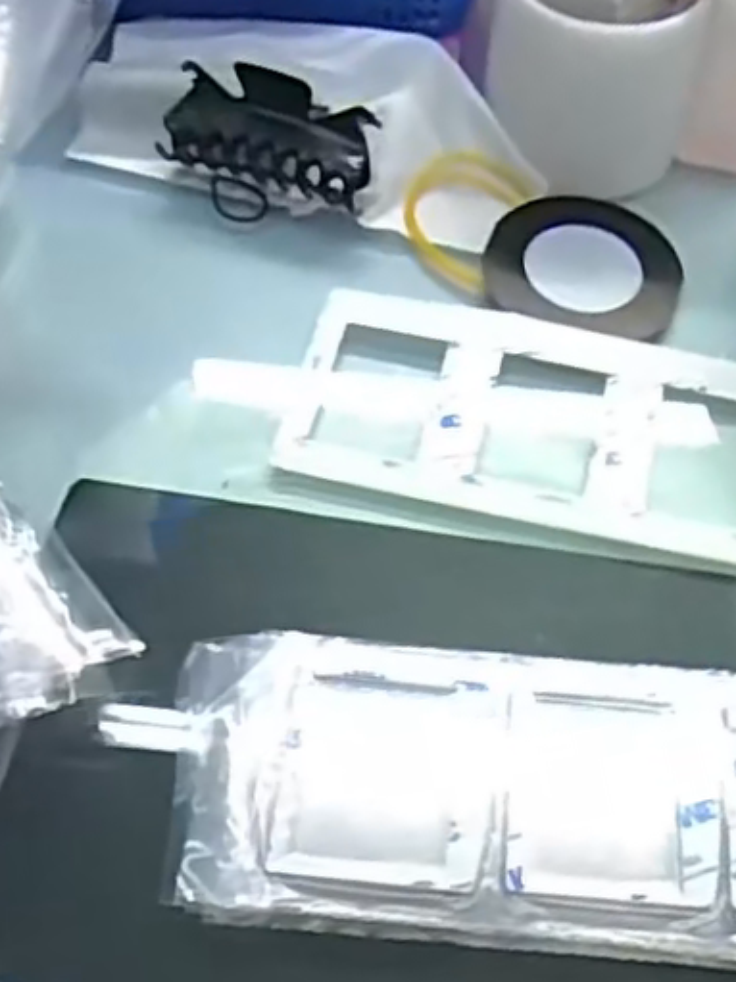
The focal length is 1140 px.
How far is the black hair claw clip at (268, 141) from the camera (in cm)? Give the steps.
Endpoints: (162, 124), (381, 124)
Actual size ≈ 9.1 cm
Size in the image = 381 - 162 = 219 px
Depth = focal length * actual size / size in the image = 1140 * 9.1 / 219 = 47.4 cm
